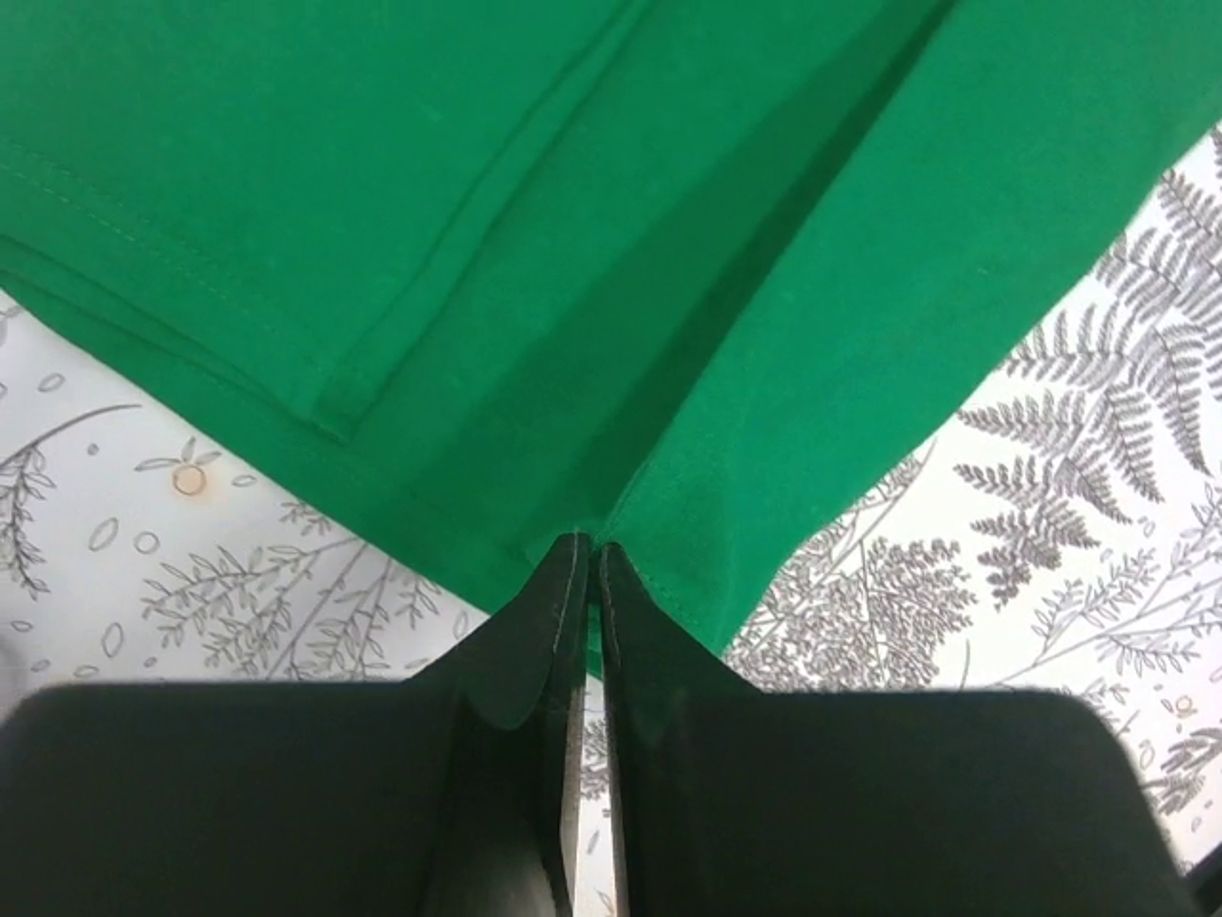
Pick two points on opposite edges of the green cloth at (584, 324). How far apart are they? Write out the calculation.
Actual size ≈ 27.2 cm
Opposite edges: (52, 324), (1030, 324)
Apparent size = 1030 - 52 = 978 px
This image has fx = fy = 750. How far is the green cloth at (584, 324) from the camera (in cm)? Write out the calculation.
Depth = focal length * actual size / apparent size = 750 * 27.2 / 978 = 20.9 cm
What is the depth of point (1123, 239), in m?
0.224
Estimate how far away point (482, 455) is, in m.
0.211
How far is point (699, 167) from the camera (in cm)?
20.0
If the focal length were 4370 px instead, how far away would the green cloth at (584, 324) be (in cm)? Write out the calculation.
Depth = focal length * actual size / apparent size = 4370 * 27.2 / 978 = 121.5 cm
